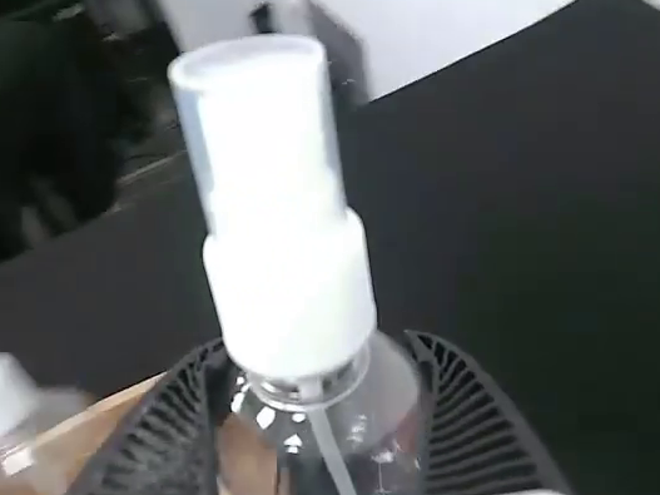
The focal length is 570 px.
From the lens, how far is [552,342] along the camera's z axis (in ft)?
0.87

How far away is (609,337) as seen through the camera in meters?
0.26

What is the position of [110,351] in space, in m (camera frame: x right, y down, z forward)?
(-0.118, 0.056, 0.312)

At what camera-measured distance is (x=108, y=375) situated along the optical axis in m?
0.30

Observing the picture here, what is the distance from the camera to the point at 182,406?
99 millimetres

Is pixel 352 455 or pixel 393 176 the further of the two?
pixel 393 176

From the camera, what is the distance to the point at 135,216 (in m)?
0.36

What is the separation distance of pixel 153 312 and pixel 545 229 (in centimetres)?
21.9

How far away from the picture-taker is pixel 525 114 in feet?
1.15

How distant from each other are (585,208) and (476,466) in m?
0.25

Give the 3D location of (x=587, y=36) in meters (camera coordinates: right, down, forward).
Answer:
(0.172, -0.140, 0.375)

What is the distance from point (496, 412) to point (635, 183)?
10.15 inches

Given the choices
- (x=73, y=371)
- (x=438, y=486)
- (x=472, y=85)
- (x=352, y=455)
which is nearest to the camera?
(x=438, y=486)

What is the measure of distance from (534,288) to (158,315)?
202 millimetres

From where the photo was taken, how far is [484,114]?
0.36 metres

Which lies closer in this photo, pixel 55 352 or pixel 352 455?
pixel 352 455

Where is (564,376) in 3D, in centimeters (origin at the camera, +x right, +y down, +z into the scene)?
(10.6, 5.9, 25.6)

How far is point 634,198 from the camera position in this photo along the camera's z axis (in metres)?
0.30

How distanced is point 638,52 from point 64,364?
39.0 centimetres

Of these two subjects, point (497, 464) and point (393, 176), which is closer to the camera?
point (497, 464)

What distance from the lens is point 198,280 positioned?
330mm

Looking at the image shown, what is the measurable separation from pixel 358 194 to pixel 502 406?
0.25 meters

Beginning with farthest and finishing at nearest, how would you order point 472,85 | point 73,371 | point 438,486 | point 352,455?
point 472,85 > point 73,371 > point 352,455 > point 438,486
